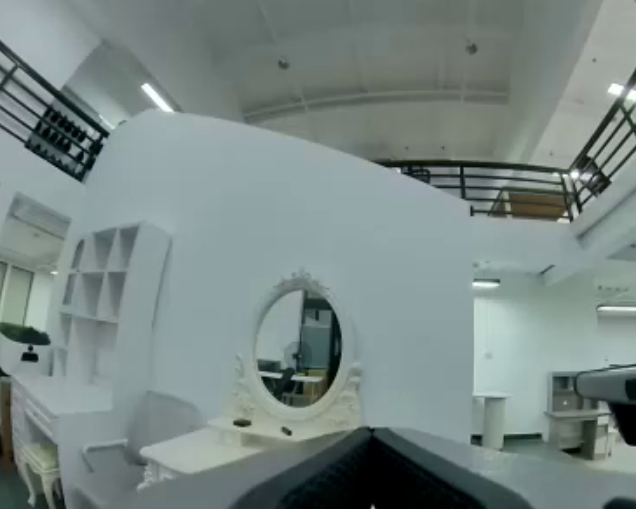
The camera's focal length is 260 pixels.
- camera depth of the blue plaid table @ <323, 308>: Not in view
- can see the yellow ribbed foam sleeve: False
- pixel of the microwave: No microwave in this image
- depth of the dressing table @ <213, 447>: 0.94 m
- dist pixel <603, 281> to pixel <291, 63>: 6.68 m
